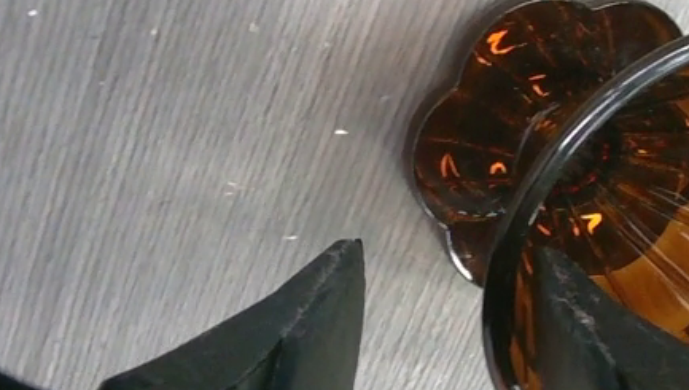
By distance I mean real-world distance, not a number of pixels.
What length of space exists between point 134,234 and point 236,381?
0.129m

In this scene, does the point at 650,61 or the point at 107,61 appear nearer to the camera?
the point at 650,61

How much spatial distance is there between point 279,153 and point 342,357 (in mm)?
91

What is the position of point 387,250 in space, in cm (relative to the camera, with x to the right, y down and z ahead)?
(1.4, 1.7, 21.3)

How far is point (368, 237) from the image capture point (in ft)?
0.689

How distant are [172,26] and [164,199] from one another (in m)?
0.047

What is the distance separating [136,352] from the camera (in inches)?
8.34

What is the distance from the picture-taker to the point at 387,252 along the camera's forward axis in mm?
213

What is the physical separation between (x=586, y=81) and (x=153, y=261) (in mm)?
128

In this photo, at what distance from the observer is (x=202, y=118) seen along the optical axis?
0.186m

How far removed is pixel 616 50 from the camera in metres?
0.175

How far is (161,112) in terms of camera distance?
184 mm

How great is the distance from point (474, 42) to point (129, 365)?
0.136 metres

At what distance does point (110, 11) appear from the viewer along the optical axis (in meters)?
0.173

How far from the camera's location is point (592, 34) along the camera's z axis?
0.177 m

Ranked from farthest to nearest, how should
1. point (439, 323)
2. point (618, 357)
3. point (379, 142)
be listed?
point (439, 323)
point (379, 142)
point (618, 357)

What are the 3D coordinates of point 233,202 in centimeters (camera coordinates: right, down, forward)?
(-3.0, 0.2, 19.8)

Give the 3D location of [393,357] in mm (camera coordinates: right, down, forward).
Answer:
(17, 54, 230)

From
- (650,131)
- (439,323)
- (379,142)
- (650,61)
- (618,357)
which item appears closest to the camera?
(618,357)

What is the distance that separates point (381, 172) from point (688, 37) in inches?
3.87

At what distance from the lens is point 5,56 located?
0.568 feet

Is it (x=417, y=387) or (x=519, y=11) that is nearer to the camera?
(x=519, y=11)

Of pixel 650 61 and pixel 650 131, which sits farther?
pixel 650 131
